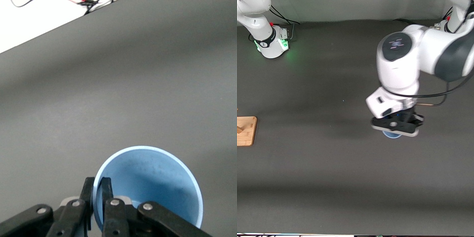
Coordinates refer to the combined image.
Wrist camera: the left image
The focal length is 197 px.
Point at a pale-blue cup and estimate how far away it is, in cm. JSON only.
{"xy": [150, 184], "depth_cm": 19.2}
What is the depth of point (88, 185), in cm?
14.7
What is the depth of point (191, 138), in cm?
46.5
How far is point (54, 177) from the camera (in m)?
0.541
